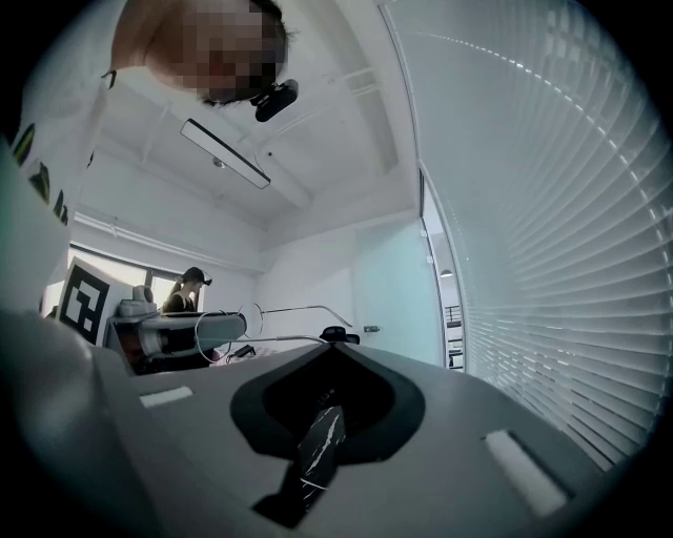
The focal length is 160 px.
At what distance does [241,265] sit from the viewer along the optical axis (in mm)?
2820

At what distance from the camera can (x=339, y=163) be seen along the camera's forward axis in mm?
2412

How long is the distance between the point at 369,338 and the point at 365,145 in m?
2.770

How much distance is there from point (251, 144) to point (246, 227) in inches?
67.41

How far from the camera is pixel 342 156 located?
2.278 meters

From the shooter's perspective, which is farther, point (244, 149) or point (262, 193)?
point (262, 193)

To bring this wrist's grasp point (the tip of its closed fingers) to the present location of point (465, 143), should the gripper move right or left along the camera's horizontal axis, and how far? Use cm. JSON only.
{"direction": "right", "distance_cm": 45.7}

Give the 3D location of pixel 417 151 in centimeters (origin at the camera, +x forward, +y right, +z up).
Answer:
(100.7, 63.7, 90.5)

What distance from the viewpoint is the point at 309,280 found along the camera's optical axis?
253.8 cm

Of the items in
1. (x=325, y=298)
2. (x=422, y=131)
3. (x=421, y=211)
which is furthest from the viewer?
(x=325, y=298)

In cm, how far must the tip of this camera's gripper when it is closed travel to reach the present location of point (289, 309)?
257.2

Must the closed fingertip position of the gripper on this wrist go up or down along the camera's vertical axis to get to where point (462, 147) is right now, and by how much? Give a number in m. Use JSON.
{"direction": "up", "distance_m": 0.494}

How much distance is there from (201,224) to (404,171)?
356.9 centimetres

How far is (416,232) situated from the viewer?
1.926m

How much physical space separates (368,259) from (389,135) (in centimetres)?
193.0

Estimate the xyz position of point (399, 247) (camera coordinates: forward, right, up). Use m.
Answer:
(1.989, 0.814, 0.255)

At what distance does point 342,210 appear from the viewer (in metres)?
2.625

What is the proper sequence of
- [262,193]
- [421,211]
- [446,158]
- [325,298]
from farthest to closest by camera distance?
[262,193] > [325,298] > [421,211] > [446,158]

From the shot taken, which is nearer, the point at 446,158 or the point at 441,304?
the point at 446,158

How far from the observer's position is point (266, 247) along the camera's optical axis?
332.0 centimetres

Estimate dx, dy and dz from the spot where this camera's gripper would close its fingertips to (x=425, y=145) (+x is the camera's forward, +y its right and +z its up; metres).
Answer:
(0.706, 0.588, 0.851)

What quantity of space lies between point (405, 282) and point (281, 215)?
288.9cm

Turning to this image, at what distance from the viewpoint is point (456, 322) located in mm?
1535

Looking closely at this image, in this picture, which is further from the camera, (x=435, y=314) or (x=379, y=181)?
(x=379, y=181)

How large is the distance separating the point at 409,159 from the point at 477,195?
154.2 centimetres

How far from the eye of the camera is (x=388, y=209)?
2.231 metres

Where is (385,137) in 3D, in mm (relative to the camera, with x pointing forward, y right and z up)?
(1956, 735, 1967)
